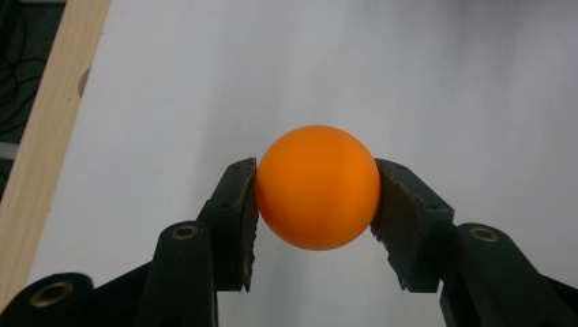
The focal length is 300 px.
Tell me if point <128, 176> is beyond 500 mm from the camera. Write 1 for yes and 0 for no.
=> 0
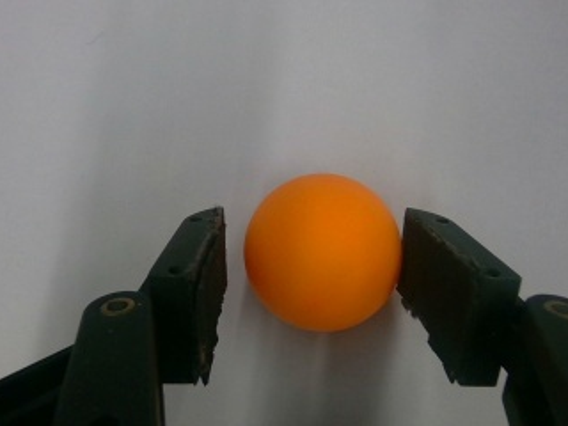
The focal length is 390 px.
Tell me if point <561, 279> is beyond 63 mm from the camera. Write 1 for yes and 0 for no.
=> 1
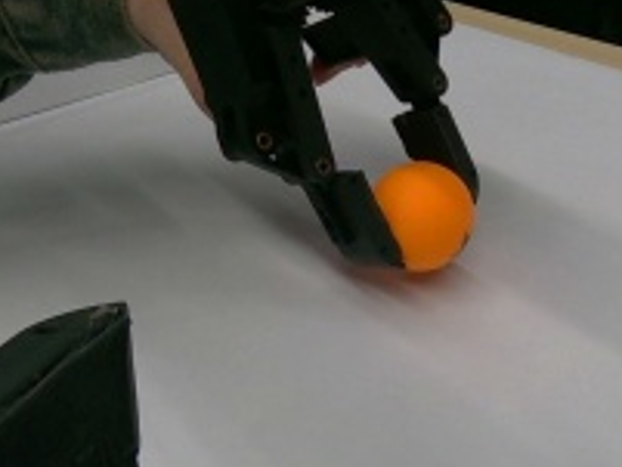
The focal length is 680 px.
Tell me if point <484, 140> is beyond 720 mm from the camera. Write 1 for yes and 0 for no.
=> 0
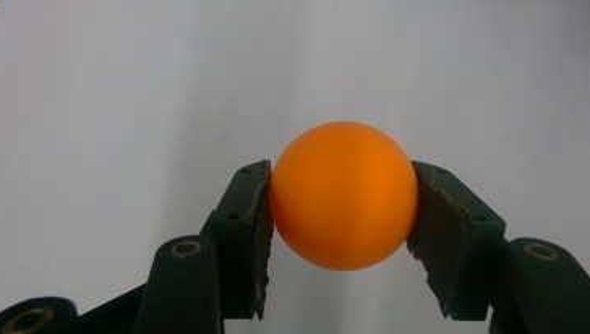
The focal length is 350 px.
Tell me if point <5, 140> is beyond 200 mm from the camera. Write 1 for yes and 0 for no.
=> 1
